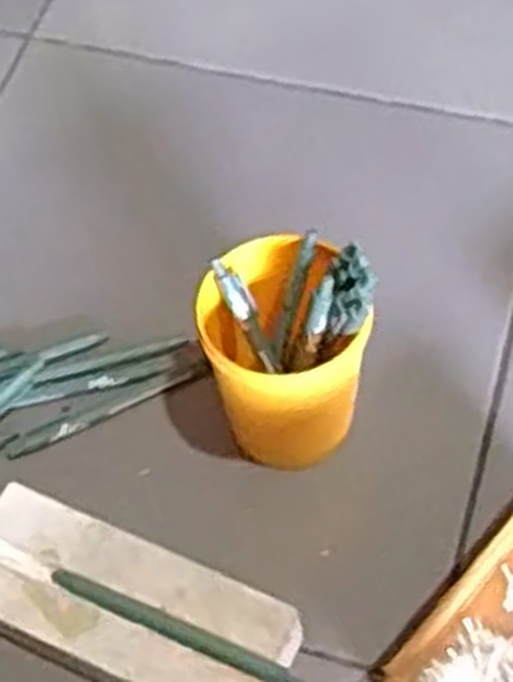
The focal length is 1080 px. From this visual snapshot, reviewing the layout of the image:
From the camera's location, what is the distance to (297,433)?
0.60 m

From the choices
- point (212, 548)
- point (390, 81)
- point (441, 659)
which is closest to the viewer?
point (441, 659)

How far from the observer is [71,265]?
71.7 centimetres

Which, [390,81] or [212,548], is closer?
[212,548]

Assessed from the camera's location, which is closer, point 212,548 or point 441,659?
point 441,659

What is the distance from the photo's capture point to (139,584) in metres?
0.56

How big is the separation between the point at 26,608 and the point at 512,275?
36.3 cm

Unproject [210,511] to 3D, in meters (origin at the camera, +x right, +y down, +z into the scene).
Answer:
(-0.028, 0.103, 0.647)

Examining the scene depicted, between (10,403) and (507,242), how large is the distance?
13.09 inches

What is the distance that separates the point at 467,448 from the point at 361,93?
27.9 cm

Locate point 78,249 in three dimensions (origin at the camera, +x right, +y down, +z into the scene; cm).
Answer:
(-11.8, -6.0, 72.3)

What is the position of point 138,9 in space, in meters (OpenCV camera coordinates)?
(-0.092, -0.256, 0.851)

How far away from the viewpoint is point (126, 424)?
66.2 centimetres

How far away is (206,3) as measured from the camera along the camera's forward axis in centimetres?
84.9

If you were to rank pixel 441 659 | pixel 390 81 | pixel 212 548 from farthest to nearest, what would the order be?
pixel 390 81 > pixel 212 548 > pixel 441 659

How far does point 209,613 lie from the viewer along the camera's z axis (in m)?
0.55

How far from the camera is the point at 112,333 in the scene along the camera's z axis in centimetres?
68.5

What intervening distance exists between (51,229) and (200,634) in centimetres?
31.4

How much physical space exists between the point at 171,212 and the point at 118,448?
0.17 metres

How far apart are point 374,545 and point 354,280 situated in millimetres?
176

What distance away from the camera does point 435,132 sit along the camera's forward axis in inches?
29.76

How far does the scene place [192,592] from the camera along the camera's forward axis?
558 millimetres
